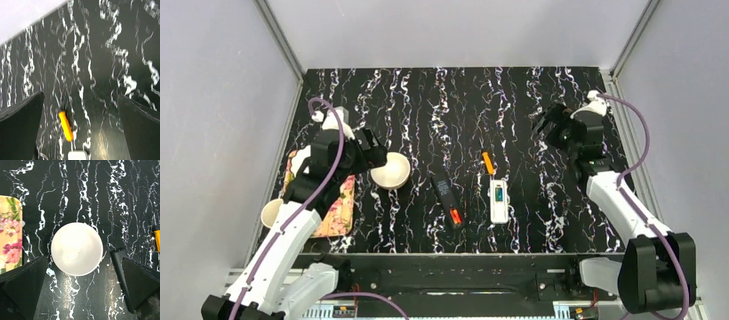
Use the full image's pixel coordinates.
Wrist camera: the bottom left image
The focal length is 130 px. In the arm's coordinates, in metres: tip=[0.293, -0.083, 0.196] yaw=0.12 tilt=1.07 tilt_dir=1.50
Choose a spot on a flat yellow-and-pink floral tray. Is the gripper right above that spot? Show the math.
Flat yellow-and-pink floral tray: at (3, 240)
Going straight down, the gripper lands at: (62, 260)
Offset right in the picture ~ -0.126 m
Offset up in the picture ~ 0.041 m
Picture right, in the arm's axes = (cos(yaw), sin(yaw)) = (cos(0.12), sin(0.12)) = (0.993, 0.120)
Picture up, in the arm's axes = (-sin(yaw), cos(yaw)) = (-0.120, 0.993)
Move = offset right * picture right + offset up * picture up = -0.126 * (0.993, 0.120) + 0.041 * (-0.120, 0.993) = (-0.130, 0.026) m
Goal = tip + move = (0.293, -0.083) + (-0.130, 0.026) = (0.163, -0.057) m
Distance to move = sqrt((-0.130)**2 + 0.026**2) = 0.133 m
Lined up (within 0.02 m)? 0.133 >= 0.02, so no
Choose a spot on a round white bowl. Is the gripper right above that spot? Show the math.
Round white bowl: at (77, 249)
Going straight down, the gripper lands at: (62, 260)
Offset right in the picture ~ 0.040 m
Offset up in the picture ~ 0.028 m
Picture right, in the arm's axes = (cos(yaw), sin(yaw)) = (cos(0.12), sin(0.12)) = (0.993, 0.120)
Picture up, in the arm's axes = (-sin(yaw), cos(yaw)) = (-0.120, 0.993)
Move = offset right * picture right + offset up * picture up = 0.040 * (0.993, 0.120) + 0.028 * (-0.120, 0.993) = (0.036, 0.033) m
Goal = tip + move = (0.293, -0.083) + (0.036, 0.033) = (0.329, -0.050) m
Distance to move = sqrt(0.036**2 + 0.033**2) = 0.049 m
Lined up (within 0.02 m)? 0.049 >= 0.02, so no
